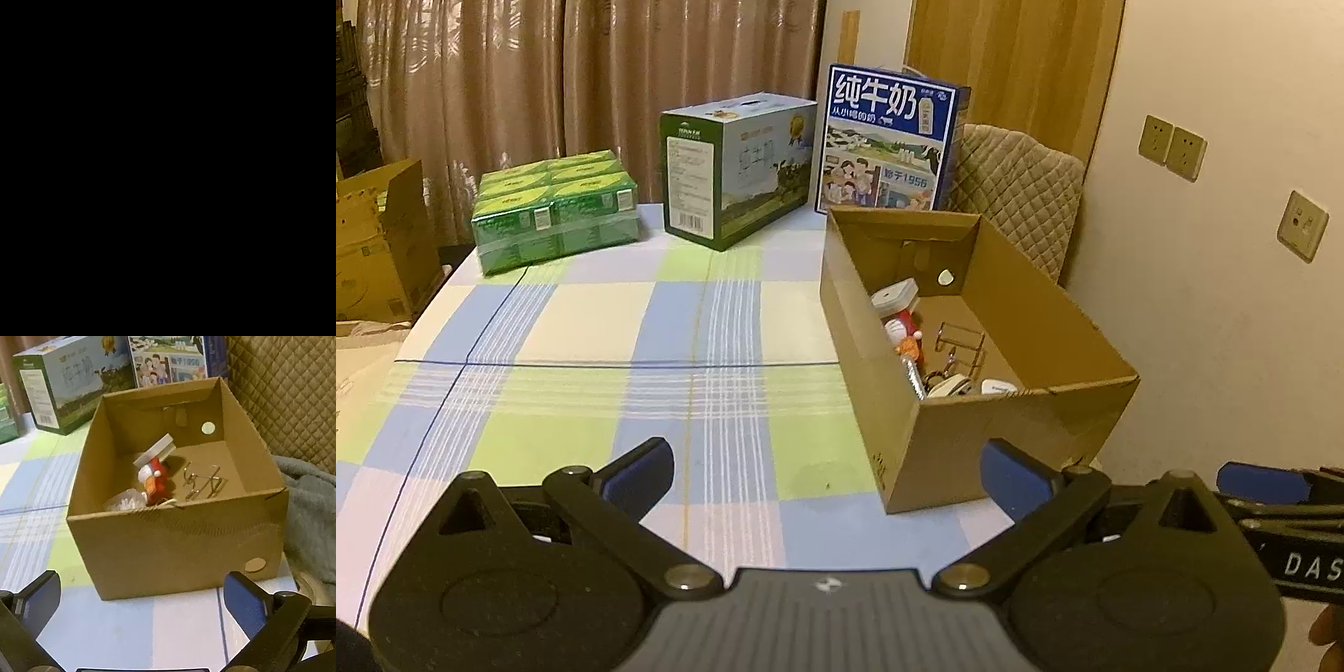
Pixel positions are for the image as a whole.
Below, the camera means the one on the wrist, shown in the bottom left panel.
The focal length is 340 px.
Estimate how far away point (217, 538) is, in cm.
32.6
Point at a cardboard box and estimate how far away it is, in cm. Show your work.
Position in the image: (179, 545)
Edge pixels: (69, 503), (279, 474)
Span in pixels = sqrt((279 - 69)**2 + (503 - 474)**2) = 212 px
Actual span ~ 22.1 cm
Depth = focal length * actual span / span in pixels = 340 * 22.1 / 212 = 35.4 cm
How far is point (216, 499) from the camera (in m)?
0.300
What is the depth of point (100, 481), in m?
0.484
